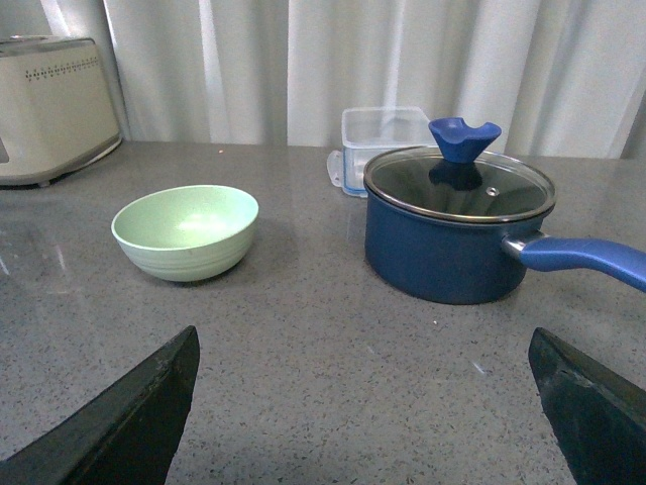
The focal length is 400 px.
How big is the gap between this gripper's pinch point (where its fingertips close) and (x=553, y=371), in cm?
4.5

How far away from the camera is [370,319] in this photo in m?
0.334

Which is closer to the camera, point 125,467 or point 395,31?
point 125,467

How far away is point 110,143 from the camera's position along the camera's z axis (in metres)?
0.713

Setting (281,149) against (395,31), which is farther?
(281,149)

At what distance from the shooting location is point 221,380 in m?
0.279

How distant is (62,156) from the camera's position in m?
0.595

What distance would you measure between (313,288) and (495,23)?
1.683 ft

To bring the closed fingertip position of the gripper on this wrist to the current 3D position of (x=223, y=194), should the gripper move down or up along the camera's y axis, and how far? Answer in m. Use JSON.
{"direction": "up", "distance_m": 0.080}

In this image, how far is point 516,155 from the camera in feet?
2.349

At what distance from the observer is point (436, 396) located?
0.877ft

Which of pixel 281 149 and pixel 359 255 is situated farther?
pixel 281 149

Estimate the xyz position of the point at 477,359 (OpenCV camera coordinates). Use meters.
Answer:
(0.114, 0.083, 0.296)

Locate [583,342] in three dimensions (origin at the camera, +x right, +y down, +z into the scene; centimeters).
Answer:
(20.5, 7.5, 31.4)

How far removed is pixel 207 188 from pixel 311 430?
288 millimetres

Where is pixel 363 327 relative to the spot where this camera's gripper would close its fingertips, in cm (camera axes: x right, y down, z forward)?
(2.5, 4.3, 22.6)

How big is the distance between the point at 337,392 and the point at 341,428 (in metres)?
0.028

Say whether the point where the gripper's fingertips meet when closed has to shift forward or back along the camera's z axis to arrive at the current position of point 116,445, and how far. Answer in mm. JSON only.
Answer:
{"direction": "back", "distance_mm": 34}

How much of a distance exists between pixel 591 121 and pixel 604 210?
0.238 metres

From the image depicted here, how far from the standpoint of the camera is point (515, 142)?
0.708 m

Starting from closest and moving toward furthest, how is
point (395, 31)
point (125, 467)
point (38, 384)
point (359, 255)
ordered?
point (125, 467) < point (38, 384) < point (359, 255) < point (395, 31)

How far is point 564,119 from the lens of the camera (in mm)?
676

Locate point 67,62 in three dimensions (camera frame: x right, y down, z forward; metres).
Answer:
(-0.383, -0.277, 0.595)

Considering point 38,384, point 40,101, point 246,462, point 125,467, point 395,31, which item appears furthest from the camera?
point 395,31

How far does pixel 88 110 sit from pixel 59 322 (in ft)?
1.495

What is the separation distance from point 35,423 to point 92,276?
166 millimetres

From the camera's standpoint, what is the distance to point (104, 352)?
0.304m
